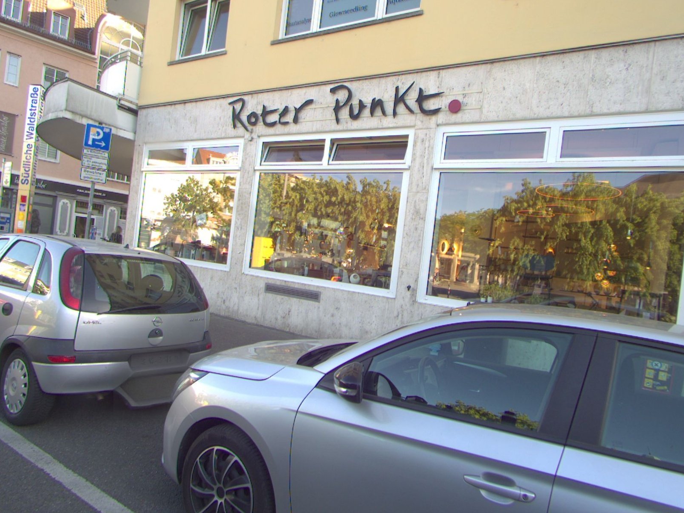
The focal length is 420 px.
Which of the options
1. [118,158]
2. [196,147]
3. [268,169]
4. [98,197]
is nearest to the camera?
[268,169]

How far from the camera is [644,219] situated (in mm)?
11628

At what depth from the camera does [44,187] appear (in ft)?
76.9

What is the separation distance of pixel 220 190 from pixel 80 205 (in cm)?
1553

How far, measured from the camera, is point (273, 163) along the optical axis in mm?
8571

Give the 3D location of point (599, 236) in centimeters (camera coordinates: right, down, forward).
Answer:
(887, -66, 1453)

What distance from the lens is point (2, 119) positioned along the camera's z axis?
2232cm

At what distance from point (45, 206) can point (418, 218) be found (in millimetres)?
25032

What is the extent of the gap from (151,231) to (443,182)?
7247mm

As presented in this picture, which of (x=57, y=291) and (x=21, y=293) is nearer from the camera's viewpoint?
(x=57, y=291)

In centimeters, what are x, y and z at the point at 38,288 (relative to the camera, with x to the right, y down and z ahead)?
(-241, 25, 335)

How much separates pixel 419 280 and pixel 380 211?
681 centimetres

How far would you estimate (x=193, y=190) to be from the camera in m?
11.5

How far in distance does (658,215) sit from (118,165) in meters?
15.5

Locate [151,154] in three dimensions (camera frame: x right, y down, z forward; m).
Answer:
(-4.58, -2.36, 10.22)

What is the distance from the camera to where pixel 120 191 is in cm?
2567

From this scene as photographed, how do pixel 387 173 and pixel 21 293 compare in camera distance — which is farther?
pixel 387 173

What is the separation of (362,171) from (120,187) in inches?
925

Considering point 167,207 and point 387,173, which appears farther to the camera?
point 167,207

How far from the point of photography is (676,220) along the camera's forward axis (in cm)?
682

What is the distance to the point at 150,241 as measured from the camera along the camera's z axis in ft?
34.1

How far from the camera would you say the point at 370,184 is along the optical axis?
12.3 meters

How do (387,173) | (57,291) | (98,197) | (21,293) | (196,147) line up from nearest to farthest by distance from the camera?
(57,291)
(21,293)
(387,173)
(196,147)
(98,197)
